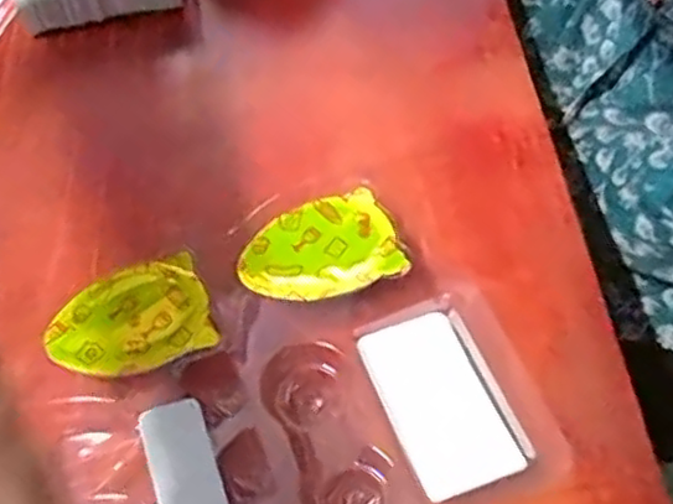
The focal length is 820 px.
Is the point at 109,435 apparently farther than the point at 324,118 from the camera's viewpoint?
No

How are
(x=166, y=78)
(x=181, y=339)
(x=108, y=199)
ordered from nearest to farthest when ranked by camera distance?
(x=181, y=339) < (x=108, y=199) < (x=166, y=78)

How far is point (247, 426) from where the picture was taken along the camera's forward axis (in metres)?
0.236

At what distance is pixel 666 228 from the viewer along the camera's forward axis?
35.8 cm

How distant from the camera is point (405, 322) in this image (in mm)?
253

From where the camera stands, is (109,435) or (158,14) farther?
(158,14)

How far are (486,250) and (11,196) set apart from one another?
183 mm

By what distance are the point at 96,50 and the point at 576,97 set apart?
0.706ft

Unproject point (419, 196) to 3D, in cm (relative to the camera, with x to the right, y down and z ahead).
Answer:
(3.0, -2.0, 29.6)

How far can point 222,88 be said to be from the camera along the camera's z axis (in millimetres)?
335

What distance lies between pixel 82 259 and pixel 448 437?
0.491ft

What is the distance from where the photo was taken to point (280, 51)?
0.344 metres

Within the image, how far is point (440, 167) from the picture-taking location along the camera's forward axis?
0.303 m

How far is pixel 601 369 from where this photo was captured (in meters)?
0.253

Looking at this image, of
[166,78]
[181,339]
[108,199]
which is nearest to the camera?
[181,339]

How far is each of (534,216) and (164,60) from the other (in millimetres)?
171

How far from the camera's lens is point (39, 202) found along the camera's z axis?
314 millimetres

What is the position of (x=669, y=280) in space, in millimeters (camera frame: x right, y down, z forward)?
(152, 13, 375)

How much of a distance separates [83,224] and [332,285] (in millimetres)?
108

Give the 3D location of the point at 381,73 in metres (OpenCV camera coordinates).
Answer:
(0.018, -0.073, 0.336)

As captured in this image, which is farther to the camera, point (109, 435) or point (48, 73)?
point (48, 73)

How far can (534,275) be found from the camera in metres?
0.273

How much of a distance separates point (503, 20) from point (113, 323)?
201 mm
